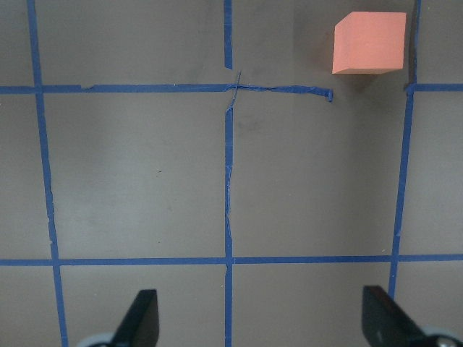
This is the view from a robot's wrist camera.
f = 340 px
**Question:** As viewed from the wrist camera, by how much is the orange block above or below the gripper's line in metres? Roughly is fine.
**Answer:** Up by 0.19 m.

